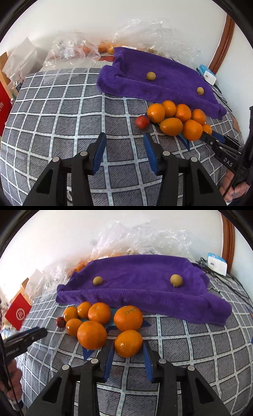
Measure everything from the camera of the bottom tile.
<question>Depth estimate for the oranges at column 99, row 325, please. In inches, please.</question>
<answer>5.0 in</answer>
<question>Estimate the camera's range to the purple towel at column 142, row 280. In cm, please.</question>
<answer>21.7 cm</answer>
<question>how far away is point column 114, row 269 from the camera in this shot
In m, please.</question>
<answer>0.284 m</answer>
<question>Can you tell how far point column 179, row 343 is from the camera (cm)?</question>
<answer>11.6 cm</answer>
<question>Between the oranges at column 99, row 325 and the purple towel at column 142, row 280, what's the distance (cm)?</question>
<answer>15.2 cm</answer>
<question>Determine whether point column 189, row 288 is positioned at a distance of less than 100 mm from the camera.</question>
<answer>no</answer>
